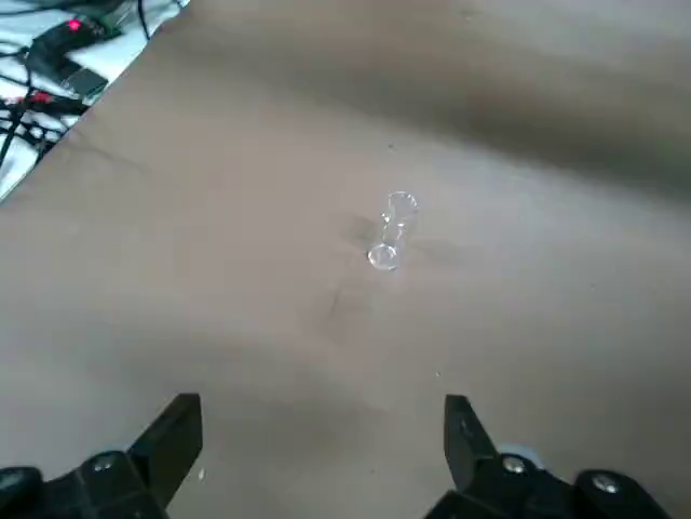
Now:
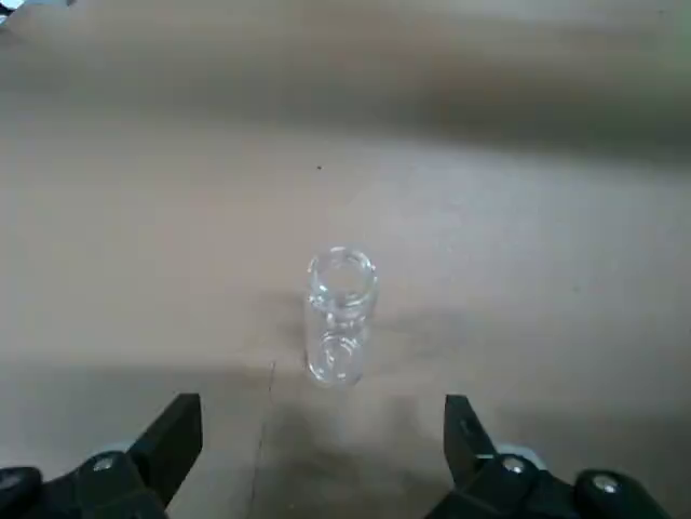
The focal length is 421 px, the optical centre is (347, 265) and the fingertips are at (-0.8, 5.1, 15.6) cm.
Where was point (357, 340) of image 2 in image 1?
[397, 247]
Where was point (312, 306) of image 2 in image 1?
[383, 219]
